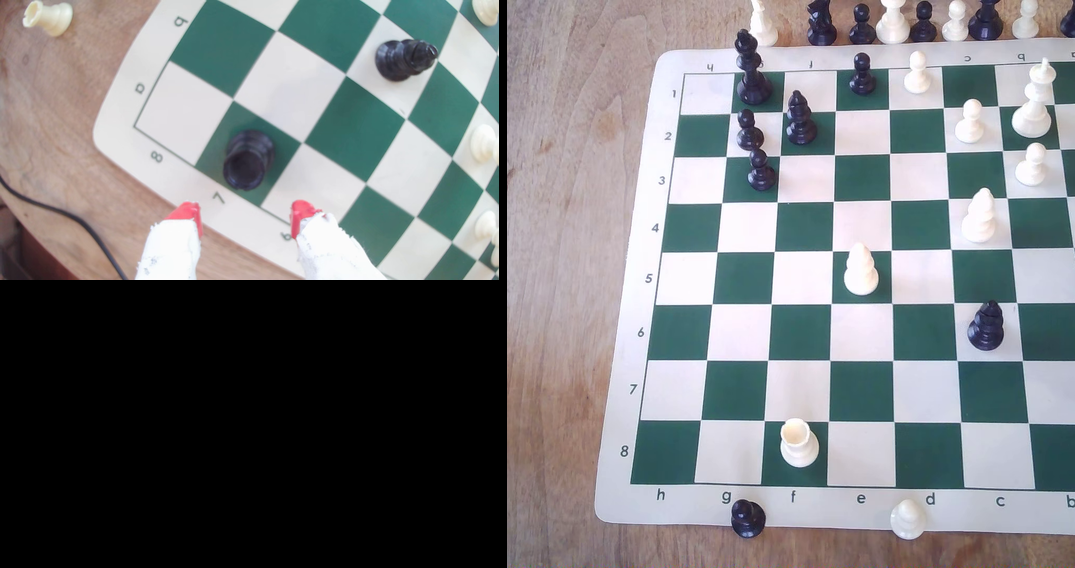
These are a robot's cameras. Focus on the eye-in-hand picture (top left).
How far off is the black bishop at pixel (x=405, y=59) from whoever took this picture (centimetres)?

Approx. 10.8 cm

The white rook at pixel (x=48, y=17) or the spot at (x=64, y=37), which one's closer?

The white rook at pixel (x=48, y=17)

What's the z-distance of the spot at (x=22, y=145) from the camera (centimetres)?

Approx. 15.2 cm

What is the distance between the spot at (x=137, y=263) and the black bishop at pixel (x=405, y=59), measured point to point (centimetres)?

Approx. 16.8 cm

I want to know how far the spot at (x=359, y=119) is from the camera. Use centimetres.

Approx. 13.9 cm

